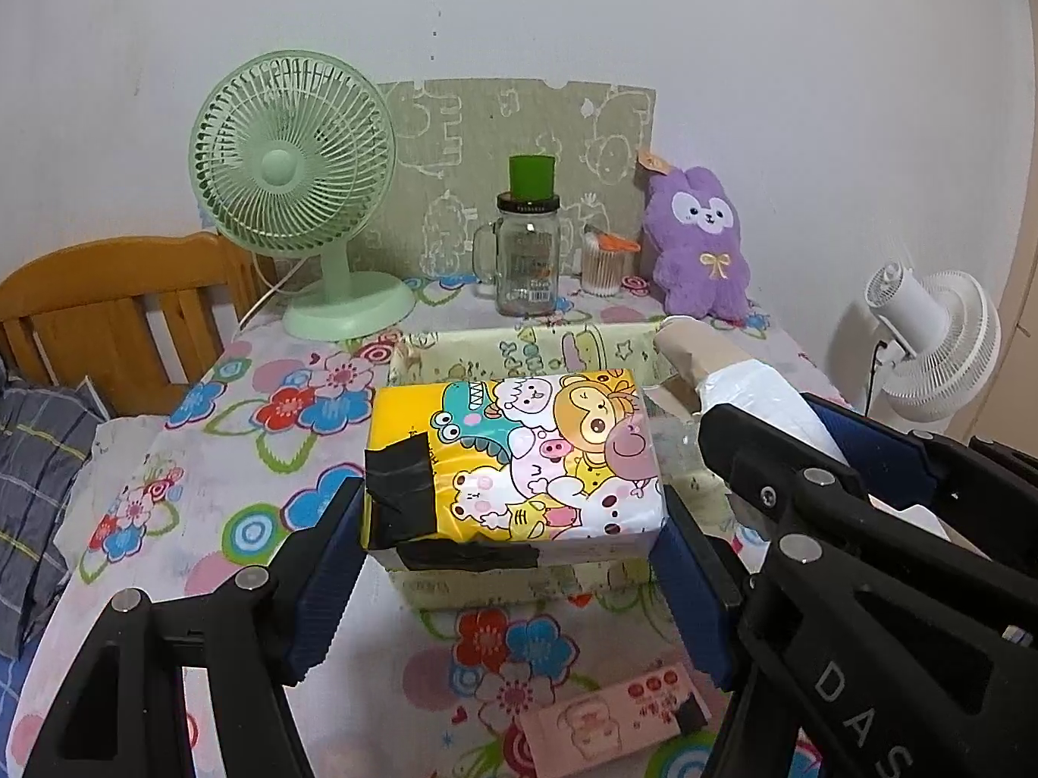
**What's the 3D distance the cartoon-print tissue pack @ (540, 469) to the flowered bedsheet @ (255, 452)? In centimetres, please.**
Best guess: 32.9 cm.

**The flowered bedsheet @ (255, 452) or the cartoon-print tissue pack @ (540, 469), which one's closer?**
Going with the cartoon-print tissue pack.

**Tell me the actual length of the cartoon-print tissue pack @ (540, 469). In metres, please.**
Around 0.072 m long.

